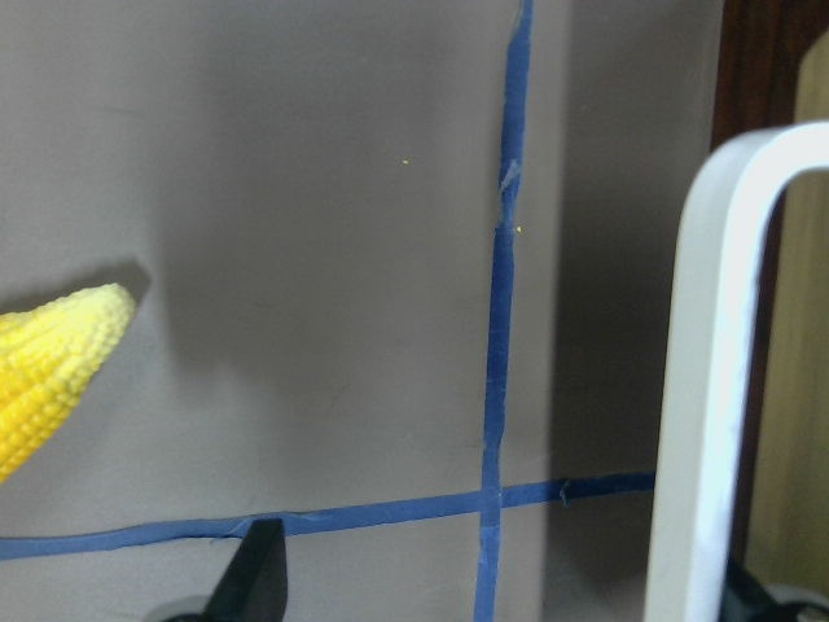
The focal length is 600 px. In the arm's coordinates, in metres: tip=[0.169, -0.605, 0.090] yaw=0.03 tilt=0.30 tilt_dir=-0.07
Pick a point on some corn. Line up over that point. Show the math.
Corn: at (56, 344)
Spot straight below the gripper: (381, 420)
Offset right in the picture ~ -0.108 m
Offset up in the picture ~ 0.047 m
Picture right, in the arm's axes = (cos(yaw), sin(yaw)) = (cos(0.03), sin(0.03)) = (1.000, 0.030)
Picture up, in the arm's axes = (-sin(yaw), cos(yaw)) = (-0.030, 1.000)
Move = offset right * picture right + offset up * picture up = -0.108 * (1.000, 0.030) + 0.047 * (-0.030, 1.000) = (-0.109, 0.044) m
New position = tip + move = (0.169, -0.605) + (-0.109, 0.044) = (0.060, -0.561) m
Distance to move = sqrt((-0.109)**2 + 0.044**2) = 0.118 m
Already lined up (within 0.02 m)? 0.118 >= 0.02, so no
